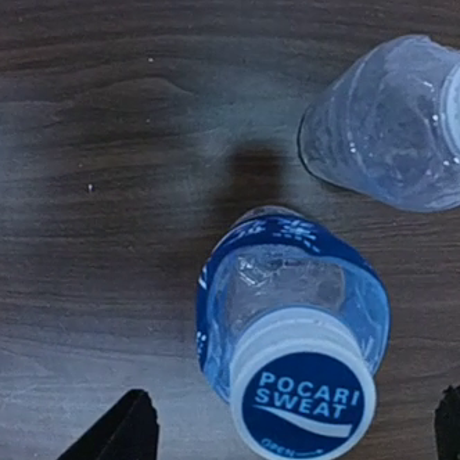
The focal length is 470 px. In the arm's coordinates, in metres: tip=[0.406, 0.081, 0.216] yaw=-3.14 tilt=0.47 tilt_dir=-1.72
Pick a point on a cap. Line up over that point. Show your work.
Cap: pixel (302, 387)
Going straight down, the gripper lands at: (297, 417)
Offset right in the image ≈ 0.001 m
Offset up in the image ≈ 0.012 m
Image right, in the arm's axes = (cos(yaw), sin(yaw)) = (cos(-3.14), sin(-3.14)) = (-1.000, -0.002)
Image up, in the arm's axes = (-sin(yaw), cos(yaw)) = (0.002, -1.000)
Move = offset right × image right + offset up × image up = 0.001 × (-1.000, -0.002) + 0.012 × (0.002, -1.000) = (-0.001, -0.012) m
New position = tip + move = (0.406, 0.081) + (-0.001, -0.012) = (0.405, 0.069) m
Distance to move = √((-0.001)² + (-0.012)²) = 0.012 m
Lined up to begin with (within 0.02 m)? 0.012 < 0.02, so yes
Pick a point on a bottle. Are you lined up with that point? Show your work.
Bottle: pixel (426, 124)
Going straight down, the gripper lands at: (297, 417)
Offset right in the image ≈ 0.038 m
Offset up in the image ≈ 0.067 m
Image right, in the arm's axes = (cos(yaw), sin(yaw)) = (cos(-3.14), sin(-3.14)) = (-1.000, -0.002)
Image up, in the arm's axes = (-sin(yaw), cos(yaw)) = (0.002, -1.000)
Move = offset right × image right + offset up × image up = 0.038 × (-1.000, -0.002) + 0.067 × (0.002, -1.000) = (-0.038, -0.067) m
New position = tip + move = (0.406, 0.081) + (-0.038, -0.067) = (0.368, 0.014) m
Distance to move = √((-0.038)² + (-0.067)²) = 0.077 m
Lined up (within 0.02 m)? 0.077 ≥ 0.02, so no
